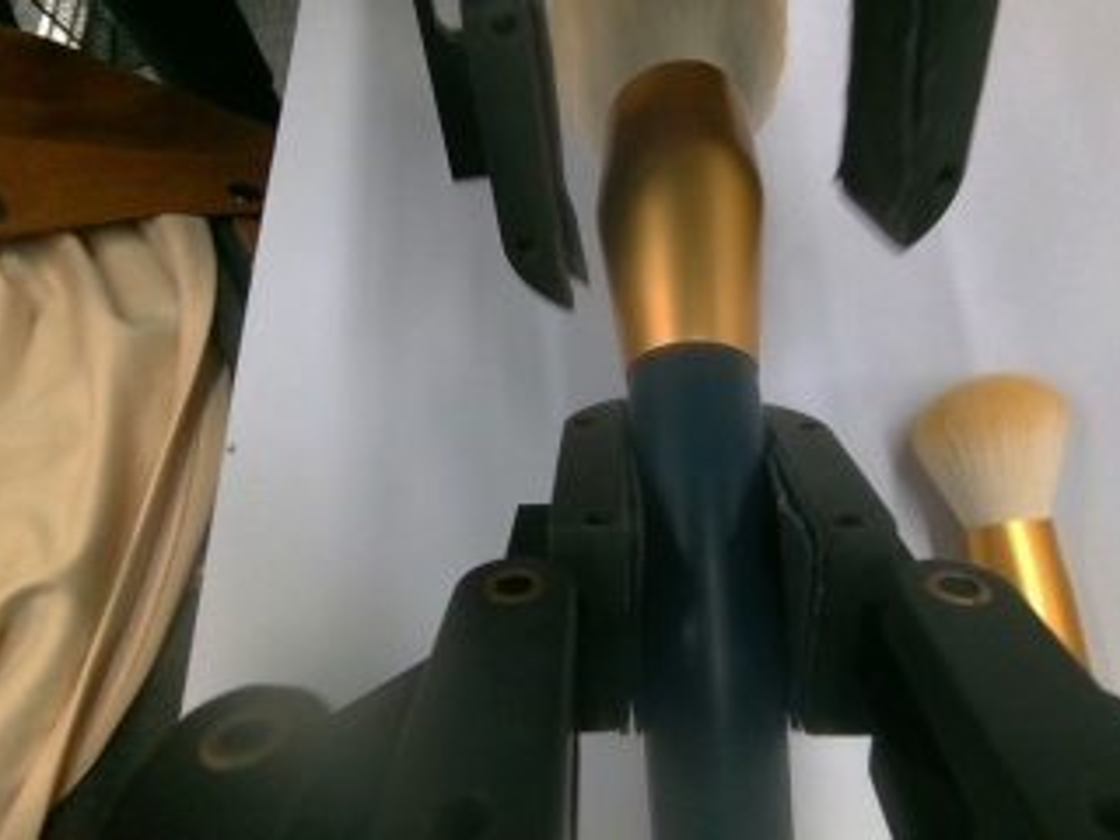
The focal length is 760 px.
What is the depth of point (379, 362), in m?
0.19
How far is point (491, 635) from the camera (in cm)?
6.3
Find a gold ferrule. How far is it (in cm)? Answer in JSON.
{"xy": [680, 183], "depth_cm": 8.8}
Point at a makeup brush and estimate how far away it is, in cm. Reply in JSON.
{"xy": [992, 428], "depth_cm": 14.6}
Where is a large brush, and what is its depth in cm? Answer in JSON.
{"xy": [666, 61], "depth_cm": 9.6}
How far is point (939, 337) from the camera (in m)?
0.18
